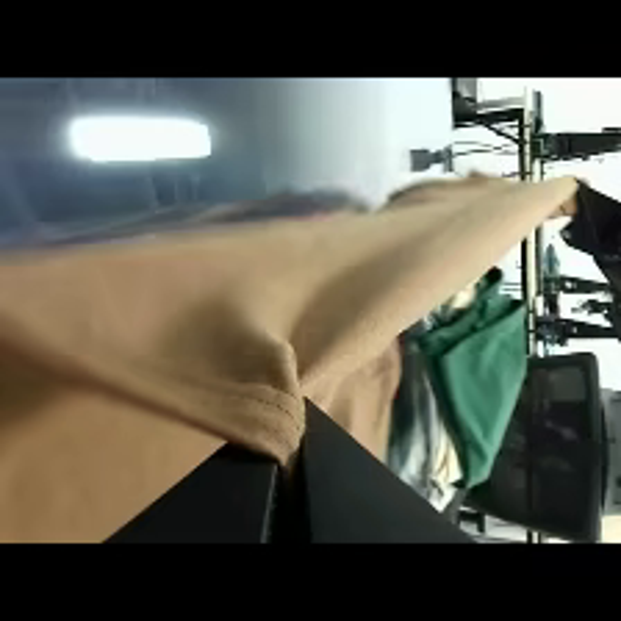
Input: I want to know how far the point at [159, 98] is from the camera. Give it in millimetres. A rough figure will do. Number only.
Output: 384
Input: I want to know how far the point at [566, 492] is from the camera. Give it in millimetres. A rough figure will do. Number only.
Output: 1725
Input: I want to know how far the point at [550, 450] is from the camera. Give it in millimetres. A rough figure will do. Number only.
Output: 1746
